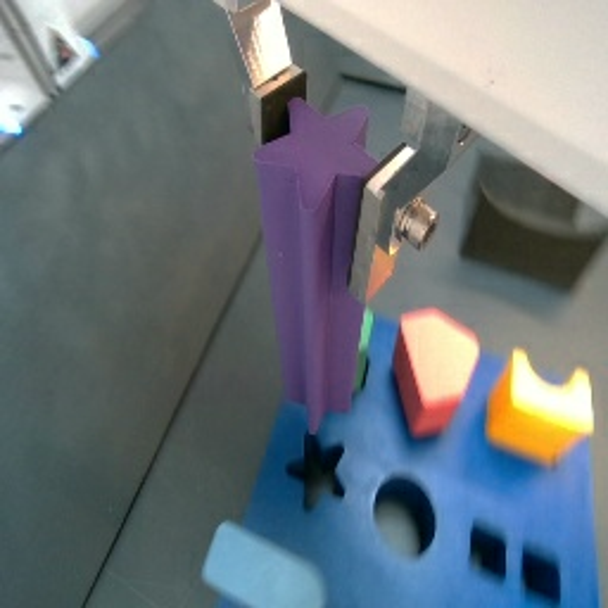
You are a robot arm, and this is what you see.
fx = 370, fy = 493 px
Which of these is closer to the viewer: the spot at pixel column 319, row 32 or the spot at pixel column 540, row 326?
The spot at pixel column 540, row 326.
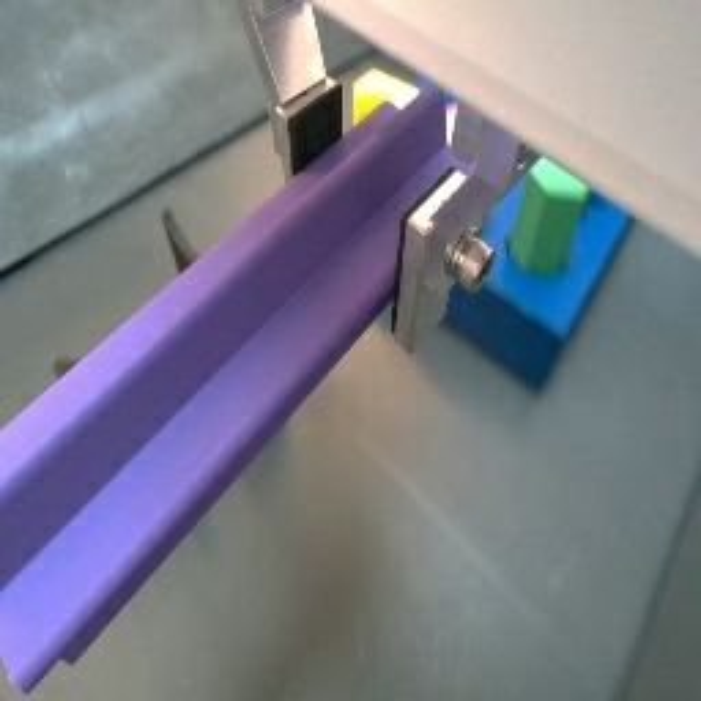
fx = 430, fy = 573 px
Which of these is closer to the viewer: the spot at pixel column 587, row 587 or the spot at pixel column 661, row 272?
The spot at pixel column 587, row 587.
